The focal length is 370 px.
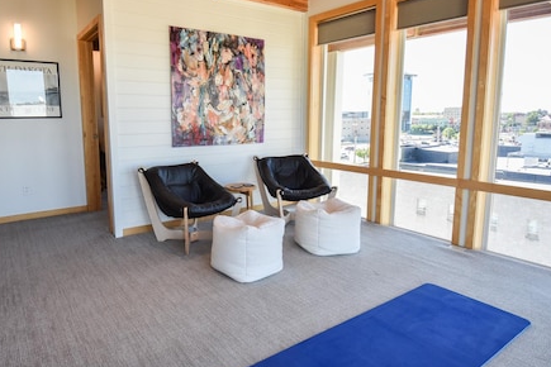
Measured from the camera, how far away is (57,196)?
4.69m

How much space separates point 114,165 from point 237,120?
1681 millimetres

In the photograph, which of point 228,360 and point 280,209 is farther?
point 280,209

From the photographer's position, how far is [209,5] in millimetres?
4295

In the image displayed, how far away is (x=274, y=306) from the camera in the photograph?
8.82 feet

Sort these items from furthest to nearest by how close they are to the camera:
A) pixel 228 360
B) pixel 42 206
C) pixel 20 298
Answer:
pixel 42 206 > pixel 20 298 > pixel 228 360

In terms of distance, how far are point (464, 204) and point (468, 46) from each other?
1.55 meters

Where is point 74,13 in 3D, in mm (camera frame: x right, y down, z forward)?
(-2652, -2244, 4468)

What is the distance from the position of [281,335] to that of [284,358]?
0.23m

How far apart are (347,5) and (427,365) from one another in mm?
4069

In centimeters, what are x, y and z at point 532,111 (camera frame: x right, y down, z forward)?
(227, -66, 362)

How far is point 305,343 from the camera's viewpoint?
2.29m

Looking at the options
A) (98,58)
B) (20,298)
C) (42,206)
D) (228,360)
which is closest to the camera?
(228,360)

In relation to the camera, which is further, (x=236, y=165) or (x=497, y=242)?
(x=236, y=165)

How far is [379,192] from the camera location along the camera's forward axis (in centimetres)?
473

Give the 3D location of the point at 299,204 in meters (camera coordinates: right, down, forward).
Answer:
(0.22, 0.20, 3.88)

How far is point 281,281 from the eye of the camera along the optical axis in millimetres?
3084

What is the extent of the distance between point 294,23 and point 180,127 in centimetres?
229

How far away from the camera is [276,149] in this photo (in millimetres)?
5309

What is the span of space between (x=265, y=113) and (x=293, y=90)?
23.5 inches

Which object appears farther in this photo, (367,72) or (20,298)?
(367,72)

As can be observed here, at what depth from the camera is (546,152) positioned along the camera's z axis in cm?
359

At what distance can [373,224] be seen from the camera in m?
4.77
